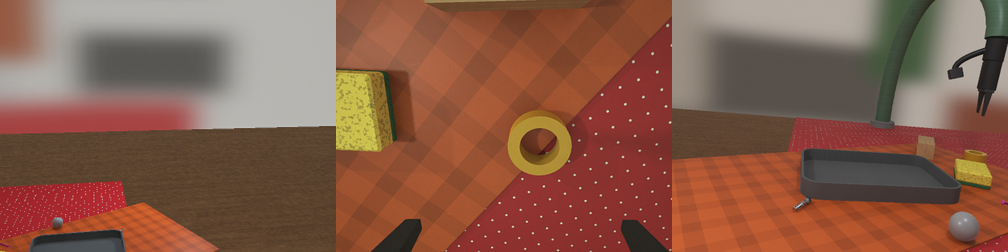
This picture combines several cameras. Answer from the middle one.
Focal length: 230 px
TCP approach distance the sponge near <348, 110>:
92 mm
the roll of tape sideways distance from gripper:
right 18 mm
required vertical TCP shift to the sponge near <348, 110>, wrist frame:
up 20 mm
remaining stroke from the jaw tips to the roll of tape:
102 mm
